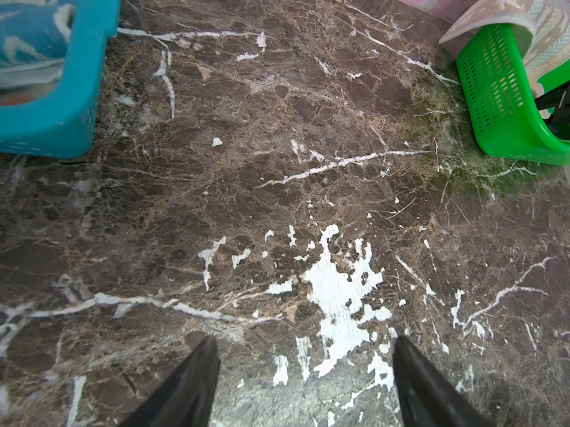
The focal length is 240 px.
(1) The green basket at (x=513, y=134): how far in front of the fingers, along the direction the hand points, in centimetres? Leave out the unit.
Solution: 30
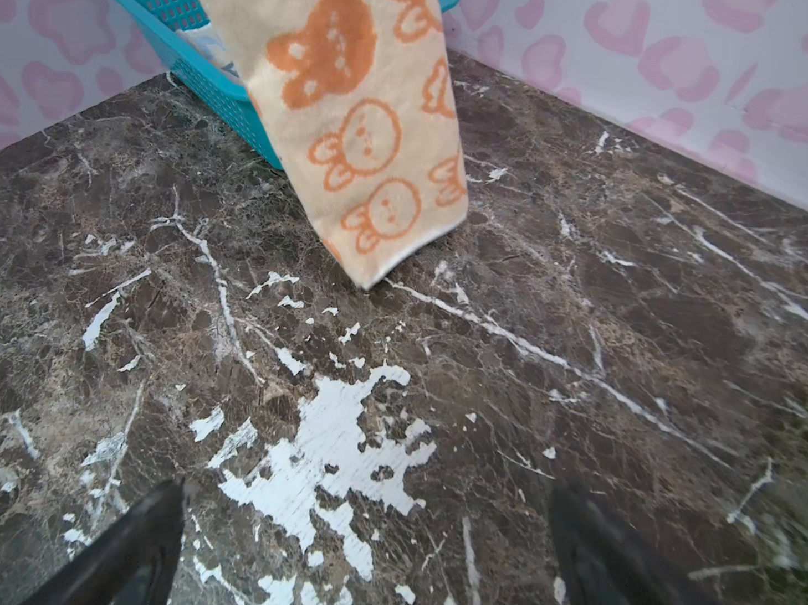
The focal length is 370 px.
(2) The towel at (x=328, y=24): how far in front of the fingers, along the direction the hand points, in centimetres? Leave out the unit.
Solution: 18
